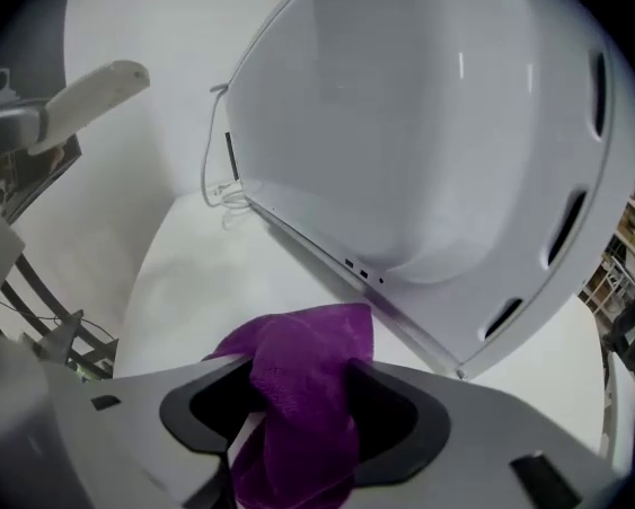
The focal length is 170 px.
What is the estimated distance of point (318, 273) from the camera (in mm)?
196

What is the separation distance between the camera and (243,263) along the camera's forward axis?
0.216m

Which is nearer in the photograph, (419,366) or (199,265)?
(419,366)

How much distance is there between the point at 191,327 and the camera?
0.133 metres

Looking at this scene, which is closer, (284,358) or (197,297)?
(284,358)

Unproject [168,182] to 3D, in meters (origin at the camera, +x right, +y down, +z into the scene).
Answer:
(-0.665, -0.346, 0.589)

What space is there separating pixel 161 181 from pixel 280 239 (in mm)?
772

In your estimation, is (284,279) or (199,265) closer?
(284,279)

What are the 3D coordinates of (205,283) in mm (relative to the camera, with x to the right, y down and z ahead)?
(-139, 35, 185)

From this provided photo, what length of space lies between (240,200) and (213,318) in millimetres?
402

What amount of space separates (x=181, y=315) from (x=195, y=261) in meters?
0.105

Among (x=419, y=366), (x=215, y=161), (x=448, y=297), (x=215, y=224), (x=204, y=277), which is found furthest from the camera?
(x=215, y=161)

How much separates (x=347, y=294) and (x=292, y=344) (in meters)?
0.098

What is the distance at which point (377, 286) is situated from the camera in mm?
114

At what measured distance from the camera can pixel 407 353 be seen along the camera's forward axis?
4.49 inches

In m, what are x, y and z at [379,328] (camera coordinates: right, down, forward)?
(0.054, 0.063, 0.135)

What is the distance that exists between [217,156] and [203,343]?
85.9 cm

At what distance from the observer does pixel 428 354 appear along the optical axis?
111 millimetres

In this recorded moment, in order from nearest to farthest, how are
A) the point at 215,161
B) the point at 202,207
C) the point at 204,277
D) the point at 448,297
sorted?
the point at 448,297
the point at 204,277
the point at 202,207
the point at 215,161

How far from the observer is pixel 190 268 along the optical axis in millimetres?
212

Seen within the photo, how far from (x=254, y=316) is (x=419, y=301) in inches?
5.38

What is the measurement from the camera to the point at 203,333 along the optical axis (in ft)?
0.425

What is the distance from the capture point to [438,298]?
0.075 m
